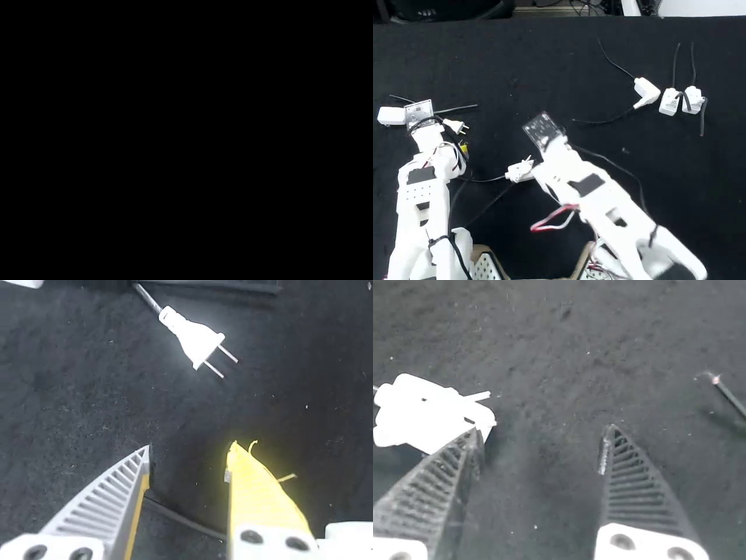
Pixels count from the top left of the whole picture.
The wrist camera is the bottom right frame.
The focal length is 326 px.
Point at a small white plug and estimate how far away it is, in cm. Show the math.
Location: (430, 417)
Endpoints: (379, 408), (496, 425)
Size in pixels = sqrt((496 - 379)**2 + (425 - 408)**2) = 118 px
Real size ~ 5.6 cm
Distance = focal length * real size / size in pixels = 326 * 5.6 / 118 = 15.5 cm
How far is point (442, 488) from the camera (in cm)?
9.6
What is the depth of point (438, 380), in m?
0.170
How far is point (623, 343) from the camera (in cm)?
17.7
